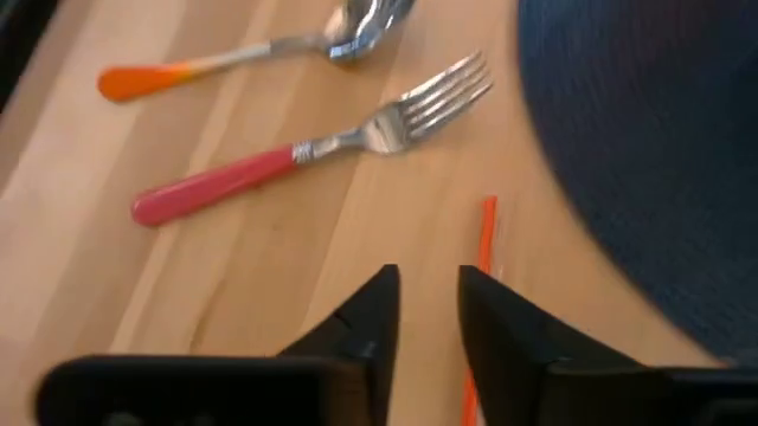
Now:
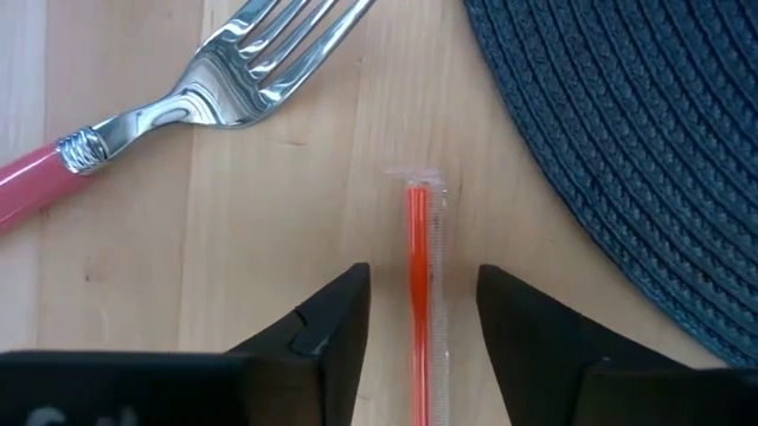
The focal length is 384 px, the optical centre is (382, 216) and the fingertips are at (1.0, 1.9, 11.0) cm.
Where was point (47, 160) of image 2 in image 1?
[284, 150]
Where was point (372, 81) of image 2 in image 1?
[470, 141]
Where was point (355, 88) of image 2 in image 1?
[460, 144]
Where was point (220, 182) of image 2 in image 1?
[369, 186]
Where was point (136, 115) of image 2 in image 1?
[336, 137]
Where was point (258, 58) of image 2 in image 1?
[411, 115]
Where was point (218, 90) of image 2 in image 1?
[382, 131]
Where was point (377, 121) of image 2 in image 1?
[470, 163]
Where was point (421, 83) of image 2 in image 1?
[497, 146]
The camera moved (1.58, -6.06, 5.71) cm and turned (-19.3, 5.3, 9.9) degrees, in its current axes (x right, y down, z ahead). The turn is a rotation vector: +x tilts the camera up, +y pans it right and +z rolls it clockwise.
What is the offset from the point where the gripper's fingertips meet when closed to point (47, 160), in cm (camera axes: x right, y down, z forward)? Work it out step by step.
In image 1: (284, 150)
Lens distortion: small
With the camera's turn undone = (284, 150) rotated by (19.3, -5.3, -9.9) degrees = (207, 24)
Parallax in x = 207 - 47 = 160 px
Pixels from centre = 207 - 382 = -175 px
Depth = (focal length × move right - pixels from centre × move ahead) / parallax = (384 × 1.58 - (-175) × 5.71) / 160 = (606.72 - (-999.25)) / 160 = 1605.97 / 160 = 10.0 cm
Right of the camera = (x - centre x) × depth / focal length = (47 - 382) × 10.0 / 384 = -8.7 cm
Down from the camera = (y - centre y) × depth / focal length = (160 - 216) × 10.0 / 384 = -1.5 cm
From the fingertips = (right, down, depth) - fingertips = (-8.7, -1.5, 10.0) - (1.0, 1.9, 11.0) = (-9.7, -3.4, -1.0) cm
Would closing now pinch that exact spot? no
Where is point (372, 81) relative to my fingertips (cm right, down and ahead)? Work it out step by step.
In image 1: (470, 141)
Lens distortion: small
With the camera's turn undone = (470, 141) rotated by (19.3, -5.3, -9.9) degrees = (415, -19)
Parallax in y = -19 - 81 = -100 px
Pixels from centre = -19 - 216 = -235 px
Depth = (focal length × move down - pixels from centre × move ahead) / parallax = (384 × (-6.06) - (-235) × 5.71) / (-100) = (-2327.04 - (-1341.85)) / (-100) = -985.19 / (-100) = 9.9 cm
Right of the camera = (x - centre x) × depth / focal length = (372 - 382) × 9.9 / 384 = -0.3 cm
Down from the camera = (y - centre y) × depth / focal length = (81 - 216) × 9.9 / 384 = -3.5 cm
From the fingertips = (right, down, depth) - fingertips = (-0.3, -3.5, 9.9) - (1.0, 1.9, 11.0) = (-1.3, -5.4, -1.1) cm
Would closing now pinch that exact spot? no
